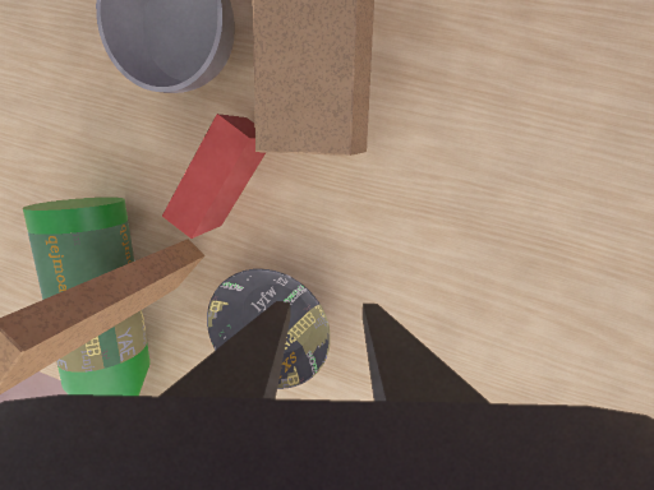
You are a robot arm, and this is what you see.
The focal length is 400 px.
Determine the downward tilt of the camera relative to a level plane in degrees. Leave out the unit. 70
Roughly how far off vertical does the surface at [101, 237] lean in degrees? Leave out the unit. 24
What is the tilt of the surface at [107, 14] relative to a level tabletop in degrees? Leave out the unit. 86
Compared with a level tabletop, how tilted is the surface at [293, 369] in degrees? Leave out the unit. 47
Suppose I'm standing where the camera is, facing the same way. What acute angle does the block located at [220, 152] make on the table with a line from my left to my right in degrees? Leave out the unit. 55
